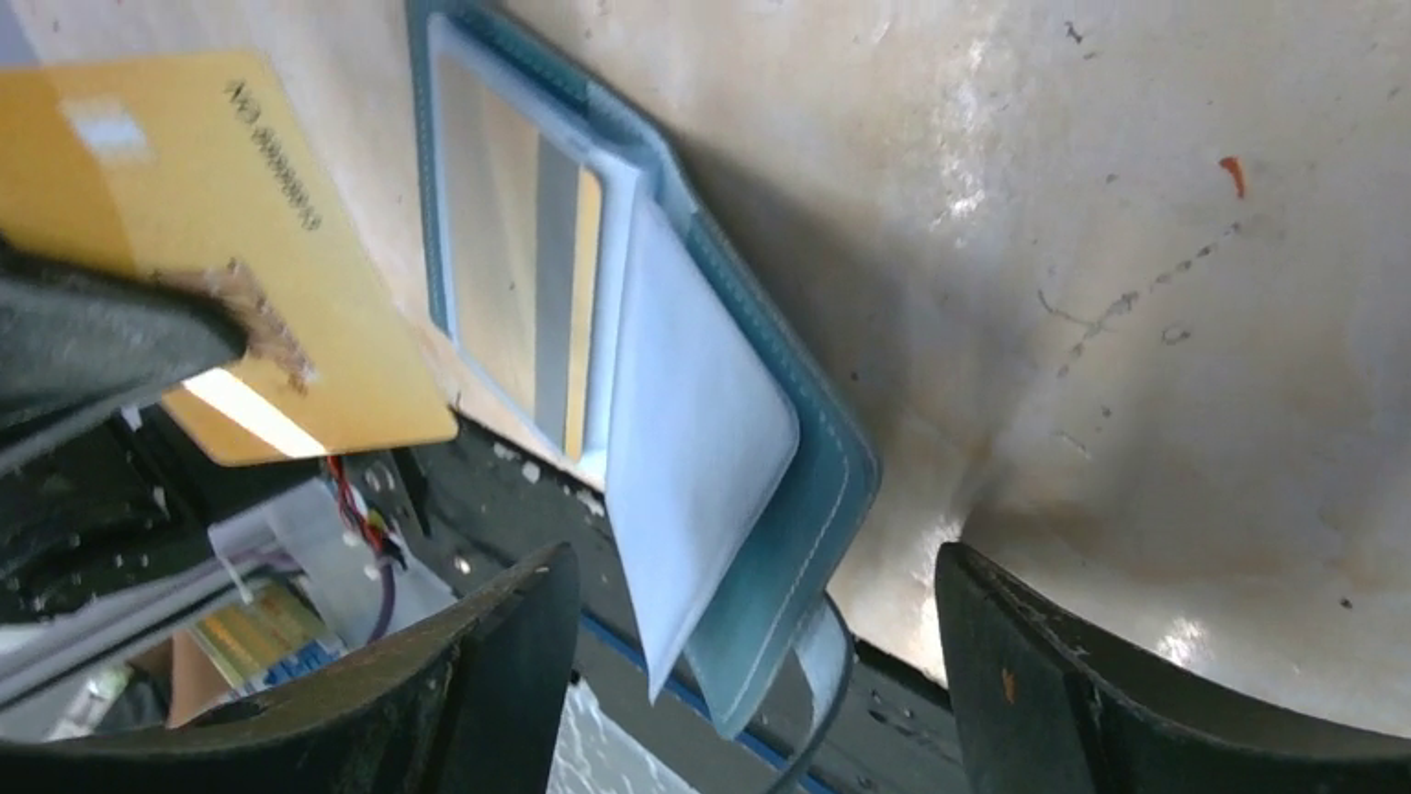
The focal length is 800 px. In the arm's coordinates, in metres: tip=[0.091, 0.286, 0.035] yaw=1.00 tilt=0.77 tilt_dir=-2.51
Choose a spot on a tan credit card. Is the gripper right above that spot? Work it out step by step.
Tan credit card: pixel (164, 184)
Spot straight below the gripper: (758, 555)
Gap right in the picture ≈ -0.082 m
Gap up in the picture ≈ 0.064 m
Picture right, in the arm's axes = (cos(yaw), sin(yaw)) = (cos(1.00), sin(1.00)) = (0.540, 0.841)
Picture up, in the arm's axes = (-sin(yaw), cos(yaw)) = (-0.841, 0.540)
Move = gap right × picture right + gap up × picture up = -0.082 × (0.540, 0.841) + 0.064 × (-0.841, 0.540) = (-0.098, -0.034) m
Goal = tip + move = (0.091, 0.286) + (-0.098, -0.034) = (-0.007, 0.252) m
Distance to move = √((-0.098)² + (-0.034)²) = 0.104 m
Lined up (within 0.02 m)? 0.104 ≥ 0.02, so no
